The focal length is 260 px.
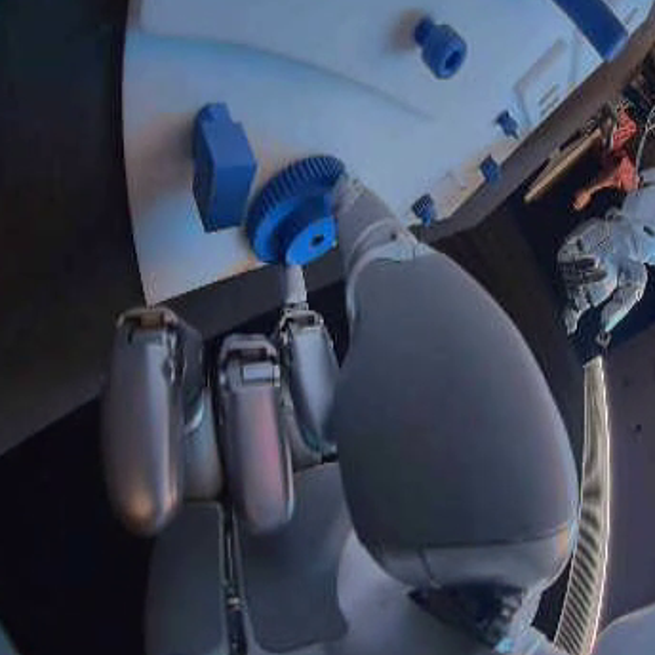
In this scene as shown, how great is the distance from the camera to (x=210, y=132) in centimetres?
5.8

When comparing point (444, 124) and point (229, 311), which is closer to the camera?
point (444, 124)

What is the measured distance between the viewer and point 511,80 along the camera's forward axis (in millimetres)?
114

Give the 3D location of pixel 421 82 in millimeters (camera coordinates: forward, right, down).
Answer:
(80, 36, -79)

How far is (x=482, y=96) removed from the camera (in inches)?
4.60

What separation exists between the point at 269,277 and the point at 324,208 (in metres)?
0.102

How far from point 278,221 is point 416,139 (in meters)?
0.094

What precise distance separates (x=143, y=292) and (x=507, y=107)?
0.898 feet

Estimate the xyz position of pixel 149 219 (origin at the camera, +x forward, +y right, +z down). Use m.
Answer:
(0.083, -0.069, -0.032)

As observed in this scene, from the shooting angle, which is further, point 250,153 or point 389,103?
point 389,103

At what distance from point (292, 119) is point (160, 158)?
0.156 ft

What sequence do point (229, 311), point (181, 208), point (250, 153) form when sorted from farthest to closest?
1. point (229, 311)
2. point (181, 208)
3. point (250, 153)

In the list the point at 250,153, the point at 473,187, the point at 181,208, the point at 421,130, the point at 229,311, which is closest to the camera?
the point at 250,153

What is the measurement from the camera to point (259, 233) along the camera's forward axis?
11.1 centimetres

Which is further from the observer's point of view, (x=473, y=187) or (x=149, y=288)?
(x=473, y=187)

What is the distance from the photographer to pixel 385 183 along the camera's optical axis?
0.163 meters

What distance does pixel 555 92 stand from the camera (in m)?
0.135

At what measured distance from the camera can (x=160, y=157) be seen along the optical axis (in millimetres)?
66

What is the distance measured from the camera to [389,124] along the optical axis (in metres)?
0.111

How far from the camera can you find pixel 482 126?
0.509 feet

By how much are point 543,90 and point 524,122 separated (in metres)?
0.061

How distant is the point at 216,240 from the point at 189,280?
0.027 meters

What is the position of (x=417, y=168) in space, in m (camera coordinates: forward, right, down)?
(0.167, 0.065, -0.095)
